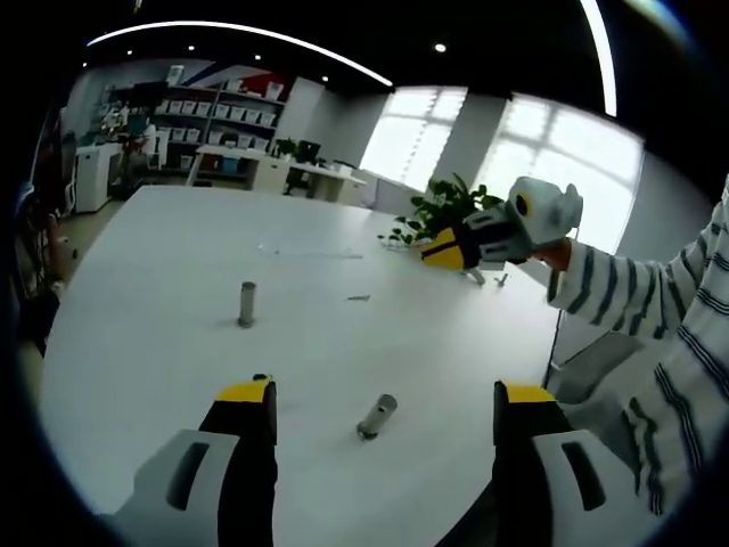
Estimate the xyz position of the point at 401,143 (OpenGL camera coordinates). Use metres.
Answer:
(0.326, 2.195, -3.458)

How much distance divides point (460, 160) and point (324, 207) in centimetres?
229.1

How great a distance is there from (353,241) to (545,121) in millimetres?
2747

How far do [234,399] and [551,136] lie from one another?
3.045m

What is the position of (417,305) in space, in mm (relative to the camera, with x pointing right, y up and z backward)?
(83, -62, -550)

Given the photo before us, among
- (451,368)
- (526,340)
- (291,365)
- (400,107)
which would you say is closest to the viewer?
(291,365)

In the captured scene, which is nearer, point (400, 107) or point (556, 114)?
point (556, 114)

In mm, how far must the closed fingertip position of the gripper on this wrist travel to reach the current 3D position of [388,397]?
114

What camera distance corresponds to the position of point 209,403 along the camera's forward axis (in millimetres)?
178

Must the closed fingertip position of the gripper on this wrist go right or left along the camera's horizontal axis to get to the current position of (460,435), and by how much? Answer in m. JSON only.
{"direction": "right", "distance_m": 0.104}

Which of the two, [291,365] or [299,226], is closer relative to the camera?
[291,365]

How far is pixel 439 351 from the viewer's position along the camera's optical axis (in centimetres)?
42.3

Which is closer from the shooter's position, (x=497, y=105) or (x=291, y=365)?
(x=291, y=365)

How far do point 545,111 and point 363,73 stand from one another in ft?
11.927

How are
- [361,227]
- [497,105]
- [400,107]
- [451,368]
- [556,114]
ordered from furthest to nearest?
[400,107], [497,105], [556,114], [361,227], [451,368]

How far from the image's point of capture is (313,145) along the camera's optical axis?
10.522 feet

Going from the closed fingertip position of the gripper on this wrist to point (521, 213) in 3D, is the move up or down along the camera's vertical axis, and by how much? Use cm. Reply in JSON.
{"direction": "up", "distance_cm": 13.1}

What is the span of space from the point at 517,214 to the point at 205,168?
508.8 centimetres

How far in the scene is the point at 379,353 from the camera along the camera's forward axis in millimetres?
362

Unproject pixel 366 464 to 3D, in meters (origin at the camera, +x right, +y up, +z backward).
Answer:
(-0.016, -0.192, -0.196)

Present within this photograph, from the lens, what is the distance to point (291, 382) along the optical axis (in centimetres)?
25.5

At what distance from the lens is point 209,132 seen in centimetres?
305.3

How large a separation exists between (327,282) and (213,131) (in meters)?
4.915

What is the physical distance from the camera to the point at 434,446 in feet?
0.787

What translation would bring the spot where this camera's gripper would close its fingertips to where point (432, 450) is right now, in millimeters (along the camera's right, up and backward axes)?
(58, -148, -117)

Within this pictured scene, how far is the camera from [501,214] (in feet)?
0.884

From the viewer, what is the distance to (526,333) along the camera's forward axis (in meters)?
0.662
